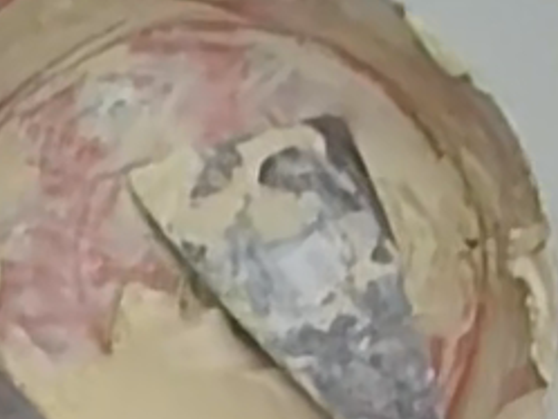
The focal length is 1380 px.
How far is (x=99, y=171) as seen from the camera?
0.413 metres

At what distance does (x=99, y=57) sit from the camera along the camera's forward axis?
430mm

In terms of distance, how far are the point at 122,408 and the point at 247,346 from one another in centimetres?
3.9

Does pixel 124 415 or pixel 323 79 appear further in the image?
pixel 323 79

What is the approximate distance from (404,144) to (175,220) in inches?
3.31

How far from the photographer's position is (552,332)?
39.1 cm

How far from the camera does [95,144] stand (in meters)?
0.417

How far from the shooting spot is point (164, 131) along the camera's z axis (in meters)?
0.424

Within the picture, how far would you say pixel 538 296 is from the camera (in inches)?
15.46

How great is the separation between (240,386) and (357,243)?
57 mm

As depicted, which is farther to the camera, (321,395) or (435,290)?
(435,290)

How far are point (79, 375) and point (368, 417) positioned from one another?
0.271 feet

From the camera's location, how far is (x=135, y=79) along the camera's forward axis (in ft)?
1.407

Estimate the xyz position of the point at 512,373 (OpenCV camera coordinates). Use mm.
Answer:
(68, 48, 402)

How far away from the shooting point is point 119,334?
390mm

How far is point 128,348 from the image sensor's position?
1.277 ft

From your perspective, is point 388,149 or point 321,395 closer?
point 321,395

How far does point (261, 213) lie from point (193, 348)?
4.9 centimetres

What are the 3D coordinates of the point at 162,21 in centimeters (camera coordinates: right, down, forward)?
(-3.7, -6.0, 43.6)

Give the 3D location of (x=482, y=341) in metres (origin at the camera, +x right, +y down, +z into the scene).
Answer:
(0.062, 0.040, 0.423)

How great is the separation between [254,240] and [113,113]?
2.41 inches
